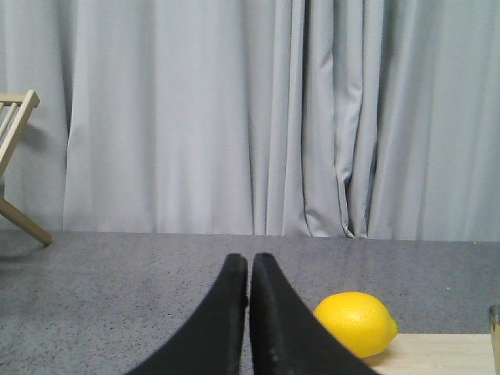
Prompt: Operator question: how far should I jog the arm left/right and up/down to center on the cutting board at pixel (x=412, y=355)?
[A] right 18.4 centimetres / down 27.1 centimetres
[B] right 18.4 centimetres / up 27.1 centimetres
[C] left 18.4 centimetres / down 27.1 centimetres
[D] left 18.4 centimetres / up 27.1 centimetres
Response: A

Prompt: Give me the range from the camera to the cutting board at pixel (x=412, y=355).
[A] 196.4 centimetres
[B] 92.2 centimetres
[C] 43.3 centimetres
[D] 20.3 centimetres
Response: C

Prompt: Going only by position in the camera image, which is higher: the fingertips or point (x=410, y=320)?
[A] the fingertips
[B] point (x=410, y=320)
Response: A

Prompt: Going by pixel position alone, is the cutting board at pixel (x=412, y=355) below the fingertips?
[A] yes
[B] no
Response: A

